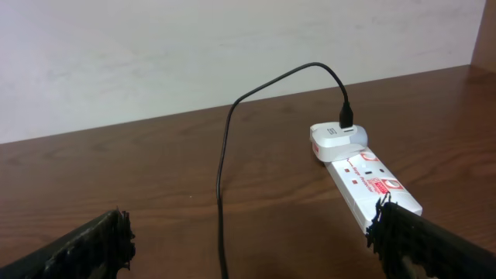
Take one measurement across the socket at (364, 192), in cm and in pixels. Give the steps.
Real size ≈ 6.7 cm
Edge pixels: (347, 203), (394, 176)
Apparent size = √((394 − 347)² + (203 − 176)²) = 54 px
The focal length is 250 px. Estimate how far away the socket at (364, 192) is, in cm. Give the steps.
Distance from the camera = focal length × real size / apparent size = 250 × 6.7 / 54 = 31.0 cm
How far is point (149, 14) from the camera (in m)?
0.512
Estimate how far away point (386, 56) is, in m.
0.579
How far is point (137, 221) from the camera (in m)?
0.334
